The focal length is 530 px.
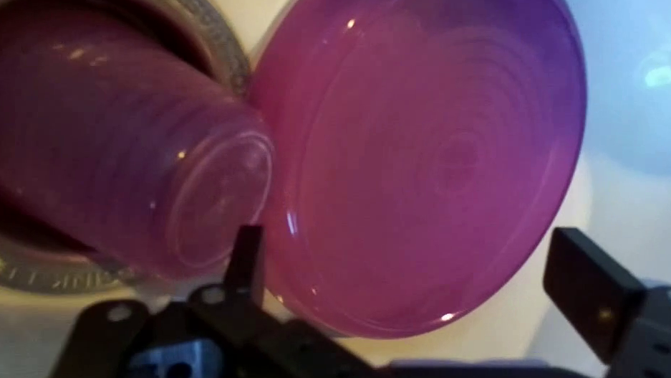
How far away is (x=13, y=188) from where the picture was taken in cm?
15.2

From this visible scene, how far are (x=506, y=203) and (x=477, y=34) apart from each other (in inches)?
3.38

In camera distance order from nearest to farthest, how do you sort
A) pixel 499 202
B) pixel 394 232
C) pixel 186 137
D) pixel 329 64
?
pixel 186 137
pixel 329 64
pixel 394 232
pixel 499 202

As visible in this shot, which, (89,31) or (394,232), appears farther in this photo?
(394,232)

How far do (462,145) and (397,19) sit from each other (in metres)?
0.066

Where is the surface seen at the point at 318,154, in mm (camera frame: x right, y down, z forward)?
(-6, -13, 191)

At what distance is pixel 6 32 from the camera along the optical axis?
0.143 metres

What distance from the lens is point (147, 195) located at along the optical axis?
136 millimetres

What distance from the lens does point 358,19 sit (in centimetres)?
18.3

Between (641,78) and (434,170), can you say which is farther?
(641,78)

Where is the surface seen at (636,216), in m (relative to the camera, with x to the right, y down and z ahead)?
(0.189, 0.017, 0.343)

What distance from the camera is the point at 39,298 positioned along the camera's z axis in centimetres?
16.8

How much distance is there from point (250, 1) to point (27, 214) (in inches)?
3.98

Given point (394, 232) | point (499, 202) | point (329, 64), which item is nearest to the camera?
point (329, 64)

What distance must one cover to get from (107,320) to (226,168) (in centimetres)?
6.0

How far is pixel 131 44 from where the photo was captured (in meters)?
0.158

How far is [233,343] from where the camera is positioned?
0.097 m

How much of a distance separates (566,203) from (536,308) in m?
0.069

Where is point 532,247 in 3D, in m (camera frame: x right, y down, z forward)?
(0.104, 0.031, 0.286)

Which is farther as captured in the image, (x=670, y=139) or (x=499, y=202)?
(x=670, y=139)

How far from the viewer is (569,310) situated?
151mm

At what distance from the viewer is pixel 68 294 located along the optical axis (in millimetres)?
173
